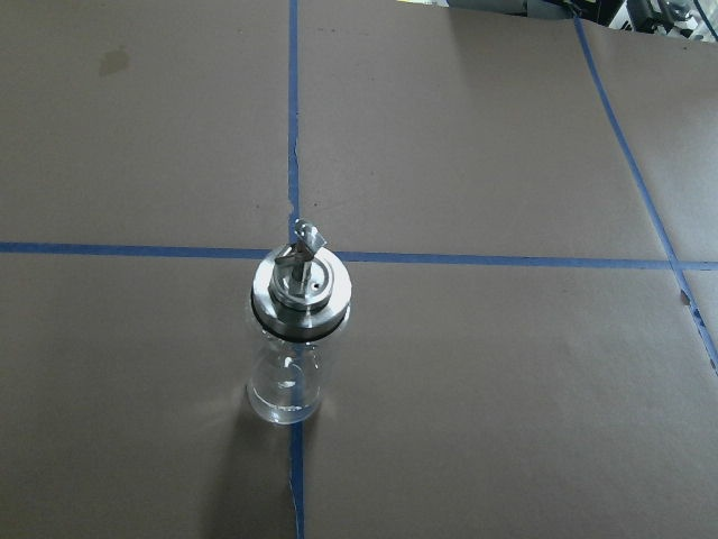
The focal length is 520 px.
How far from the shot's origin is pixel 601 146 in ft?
2.047

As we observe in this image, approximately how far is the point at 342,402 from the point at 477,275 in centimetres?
18.1

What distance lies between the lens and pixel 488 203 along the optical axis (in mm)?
542

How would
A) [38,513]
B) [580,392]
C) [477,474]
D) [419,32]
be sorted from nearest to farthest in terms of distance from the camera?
[38,513] → [477,474] → [580,392] → [419,32]

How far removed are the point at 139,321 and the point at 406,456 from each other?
0.234 metres

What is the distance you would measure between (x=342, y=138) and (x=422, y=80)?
146mm

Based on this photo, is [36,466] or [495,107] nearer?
[36,466]

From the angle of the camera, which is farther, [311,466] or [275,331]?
[311,466]

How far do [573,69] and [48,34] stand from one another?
631mm

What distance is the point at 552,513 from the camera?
397 mm

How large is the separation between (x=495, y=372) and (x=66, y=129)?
45.2 cm

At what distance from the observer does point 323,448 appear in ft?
1.275

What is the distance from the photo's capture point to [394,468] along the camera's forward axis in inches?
15.40

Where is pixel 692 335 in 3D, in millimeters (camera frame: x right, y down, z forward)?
(326, 66, 508)

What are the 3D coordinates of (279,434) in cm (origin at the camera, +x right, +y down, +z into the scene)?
(-6.0, 12.4, 38.8)

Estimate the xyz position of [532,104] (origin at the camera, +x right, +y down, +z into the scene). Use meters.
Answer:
(0.211, -0.200, 0.638)

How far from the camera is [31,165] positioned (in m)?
0.461

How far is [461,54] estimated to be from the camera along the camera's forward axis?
2.167 feet

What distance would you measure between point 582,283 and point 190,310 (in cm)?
37.1

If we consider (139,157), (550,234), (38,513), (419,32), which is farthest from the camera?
(419,32)

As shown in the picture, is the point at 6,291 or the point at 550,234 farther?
the point at 550,234

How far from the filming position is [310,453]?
385 mm

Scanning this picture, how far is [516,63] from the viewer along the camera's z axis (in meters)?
0.674
